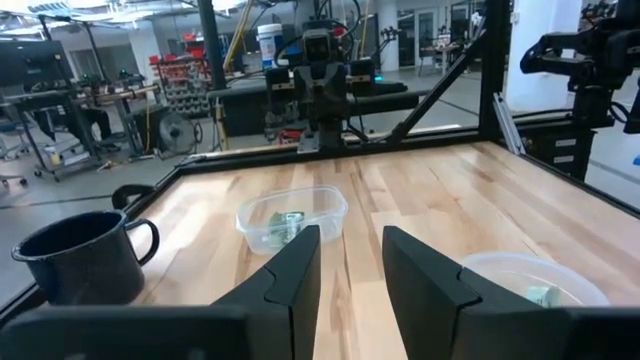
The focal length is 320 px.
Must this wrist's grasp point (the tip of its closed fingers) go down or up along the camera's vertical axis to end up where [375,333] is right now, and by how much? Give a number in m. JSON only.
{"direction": "down", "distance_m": 0.109}

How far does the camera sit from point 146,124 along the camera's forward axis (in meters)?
3.173

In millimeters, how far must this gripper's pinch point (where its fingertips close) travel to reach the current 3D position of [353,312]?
212

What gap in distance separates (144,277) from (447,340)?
0.397 m

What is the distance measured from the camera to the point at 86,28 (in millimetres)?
3456

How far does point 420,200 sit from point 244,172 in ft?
1.207

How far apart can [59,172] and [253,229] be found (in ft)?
12.183

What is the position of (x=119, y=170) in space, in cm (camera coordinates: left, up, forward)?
(190.0, 11.7, 300.4)

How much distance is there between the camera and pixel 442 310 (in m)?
0.064

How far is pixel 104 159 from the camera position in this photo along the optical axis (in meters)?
3.330

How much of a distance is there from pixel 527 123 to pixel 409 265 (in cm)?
75.9

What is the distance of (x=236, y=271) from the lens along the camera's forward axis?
14.25 inches

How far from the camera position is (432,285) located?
0.067 m

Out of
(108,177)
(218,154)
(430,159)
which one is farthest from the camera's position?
(108,177)

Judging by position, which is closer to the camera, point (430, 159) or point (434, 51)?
point (430, 159)

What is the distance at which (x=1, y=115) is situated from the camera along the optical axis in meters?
2.880

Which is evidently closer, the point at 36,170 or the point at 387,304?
the point at 387,304

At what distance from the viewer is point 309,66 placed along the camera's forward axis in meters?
0.534

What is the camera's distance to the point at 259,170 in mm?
669

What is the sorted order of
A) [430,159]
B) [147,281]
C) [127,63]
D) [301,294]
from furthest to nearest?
[127,63] > [430,159] > [147,281] > [301,294]

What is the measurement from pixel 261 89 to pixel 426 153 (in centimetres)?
57.9

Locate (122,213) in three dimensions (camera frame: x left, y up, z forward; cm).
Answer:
(22.4, -3.4, 35.9)

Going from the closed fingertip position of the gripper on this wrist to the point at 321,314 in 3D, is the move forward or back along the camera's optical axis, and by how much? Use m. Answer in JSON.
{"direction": "forward", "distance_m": 0.188}

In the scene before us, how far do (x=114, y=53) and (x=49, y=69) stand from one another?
859mm

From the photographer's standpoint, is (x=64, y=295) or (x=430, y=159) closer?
(x=64, y=295)

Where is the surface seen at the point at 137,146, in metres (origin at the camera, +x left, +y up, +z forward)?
(1.856, 0.366, 3.223)

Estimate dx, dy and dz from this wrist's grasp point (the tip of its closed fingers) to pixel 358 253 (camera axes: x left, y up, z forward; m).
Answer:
(-0.030, -0.061, 0.258)
